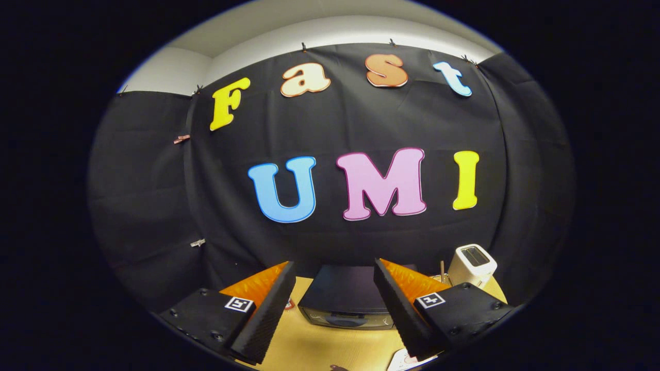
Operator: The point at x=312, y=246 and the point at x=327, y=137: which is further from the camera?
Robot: That would be the point at x=312, y=246.
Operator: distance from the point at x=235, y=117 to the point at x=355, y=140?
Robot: My estimate is 609 mm.
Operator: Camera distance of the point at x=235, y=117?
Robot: Approximately 650 mm.
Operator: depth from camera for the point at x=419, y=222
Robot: About 626 mm from the camera.
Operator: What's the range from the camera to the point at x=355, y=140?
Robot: Roughly 614 mm from the viewpoint.
